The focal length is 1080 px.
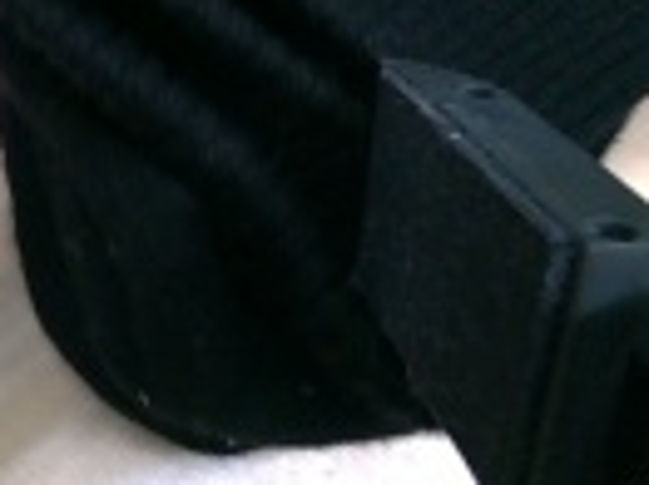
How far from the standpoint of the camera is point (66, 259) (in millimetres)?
133

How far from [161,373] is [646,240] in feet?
0.23

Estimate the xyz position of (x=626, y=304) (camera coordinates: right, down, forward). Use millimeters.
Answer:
(20, 4, 82)

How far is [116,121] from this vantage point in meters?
0.14

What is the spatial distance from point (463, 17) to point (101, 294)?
64 mm

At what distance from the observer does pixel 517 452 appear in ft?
0.29

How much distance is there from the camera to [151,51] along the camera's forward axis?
0.14m

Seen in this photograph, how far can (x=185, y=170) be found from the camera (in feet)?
0.45

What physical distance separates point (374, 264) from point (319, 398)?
0.04 meters

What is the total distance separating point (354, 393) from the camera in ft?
0.47

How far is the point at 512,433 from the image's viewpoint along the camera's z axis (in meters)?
0.09

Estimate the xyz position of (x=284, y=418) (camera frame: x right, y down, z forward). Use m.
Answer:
(-0.006, 0.022, 0.141)

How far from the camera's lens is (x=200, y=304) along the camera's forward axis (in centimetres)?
13.8

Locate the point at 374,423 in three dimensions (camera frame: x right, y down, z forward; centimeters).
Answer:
(0.5, 2.3, 14.7)

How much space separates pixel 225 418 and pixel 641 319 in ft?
0.22

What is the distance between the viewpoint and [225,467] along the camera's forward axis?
0.455 feet
